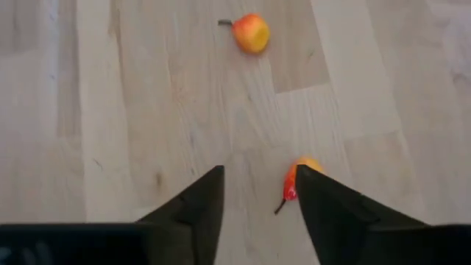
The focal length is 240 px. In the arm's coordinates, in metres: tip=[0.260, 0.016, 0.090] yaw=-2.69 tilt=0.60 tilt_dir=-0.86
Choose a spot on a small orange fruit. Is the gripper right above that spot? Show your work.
Small orange fruit: at (251, 29)
Where the gripper would land: (268, 179)
Gap right in the image ≈ -0.009 m
Gap up in the image ≈ 0.120 m
Image right, in the arm's axes = (cos(yaw), sin(yaw)) = (cos(-2.69), sin(-2.69)) = (-0.900, -0.436)
Image up, in the arm's axes = (-sin(yaw), cos(yaw)) = (0.436, -0.900)
Move = gap right × image right + gap up × image up = -0.009 × (-0.900, -0.436) + 0.120 × (0.436, -0.900) = (0.060, -0.104) m
Target = tip + move = (0.260, 0.016) + (0.060, -0.104) = (0.320, -0.088) m
Length of the move = √(0.060² + (-0.104)²) = 0.120 m
Lined up (within 0.02 m)? 0.120 ≥ 0.02, so no
